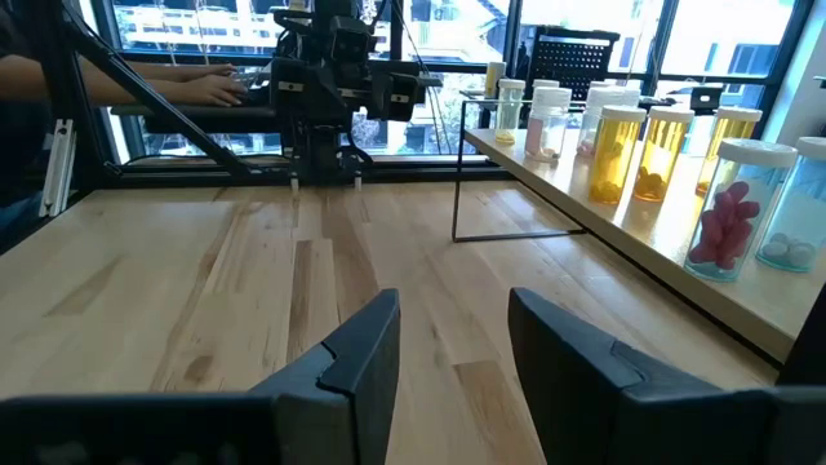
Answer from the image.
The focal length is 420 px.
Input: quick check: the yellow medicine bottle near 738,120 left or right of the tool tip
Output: right
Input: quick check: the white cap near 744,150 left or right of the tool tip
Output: right
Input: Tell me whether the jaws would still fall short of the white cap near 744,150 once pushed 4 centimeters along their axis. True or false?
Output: True.
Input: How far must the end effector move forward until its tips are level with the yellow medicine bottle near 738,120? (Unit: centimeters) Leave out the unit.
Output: 20.3
